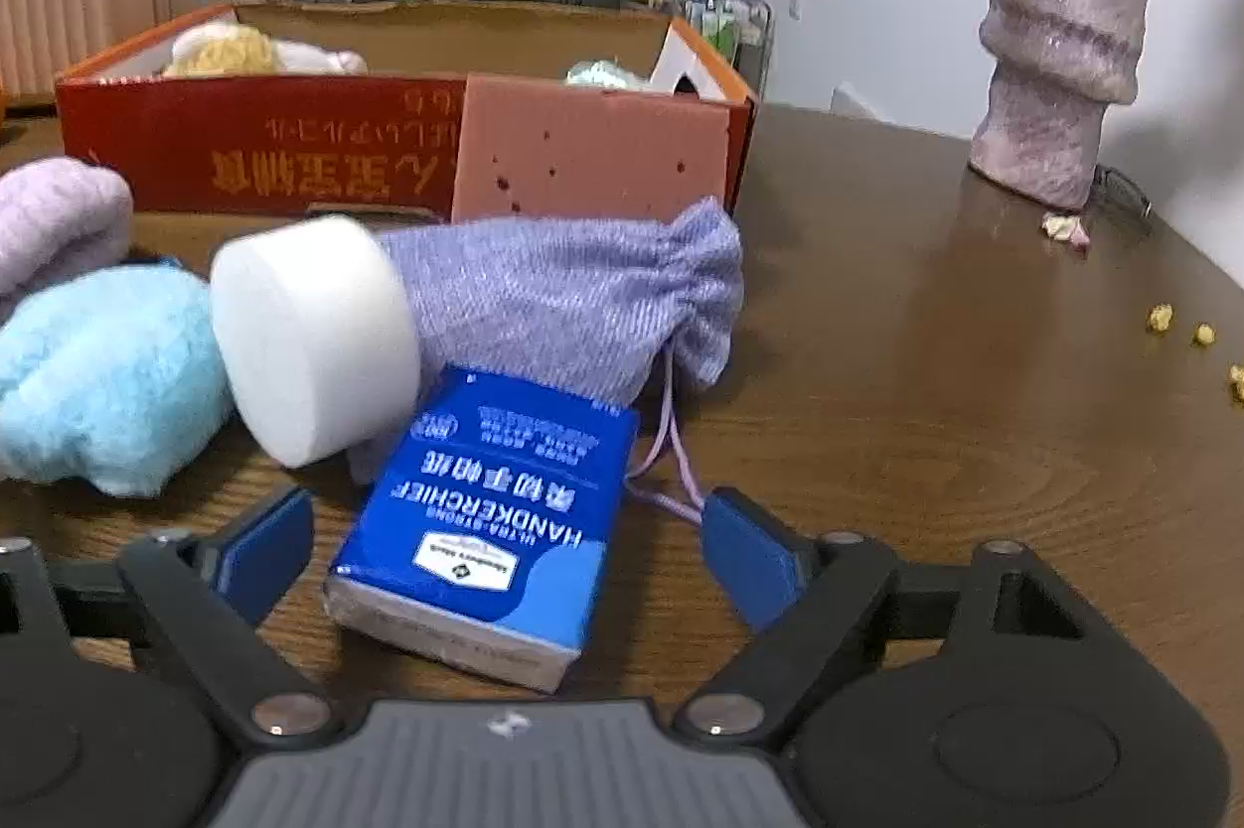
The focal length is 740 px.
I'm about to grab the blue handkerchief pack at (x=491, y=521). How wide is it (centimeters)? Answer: 5.2 cm
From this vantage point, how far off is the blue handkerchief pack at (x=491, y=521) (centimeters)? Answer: 15.1 cm
